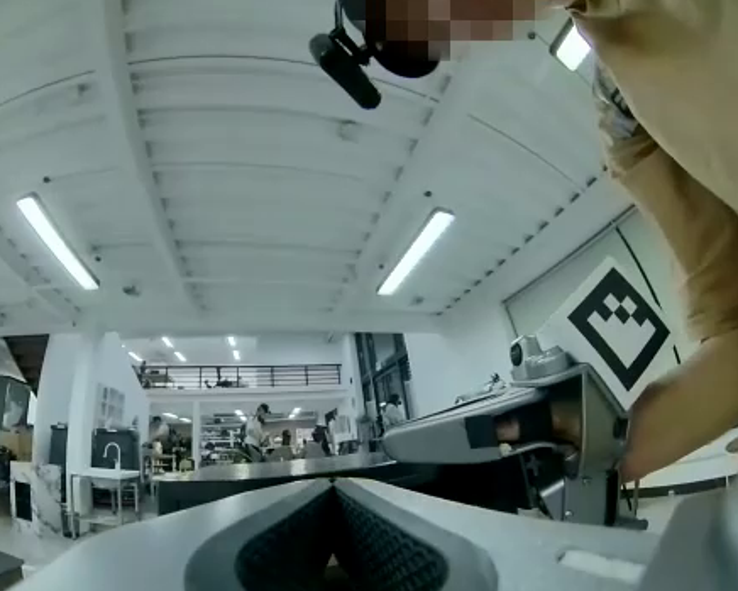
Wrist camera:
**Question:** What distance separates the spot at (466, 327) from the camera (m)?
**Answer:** 3.885 m

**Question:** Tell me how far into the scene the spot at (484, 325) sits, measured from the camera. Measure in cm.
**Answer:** 357.3 cm

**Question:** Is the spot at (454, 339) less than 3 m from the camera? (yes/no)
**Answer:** No

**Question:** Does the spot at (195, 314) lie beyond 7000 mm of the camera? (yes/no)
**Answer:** No

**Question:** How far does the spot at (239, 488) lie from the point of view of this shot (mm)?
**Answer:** 181 mm

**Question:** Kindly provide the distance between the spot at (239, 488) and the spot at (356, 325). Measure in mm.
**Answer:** 3654 mm

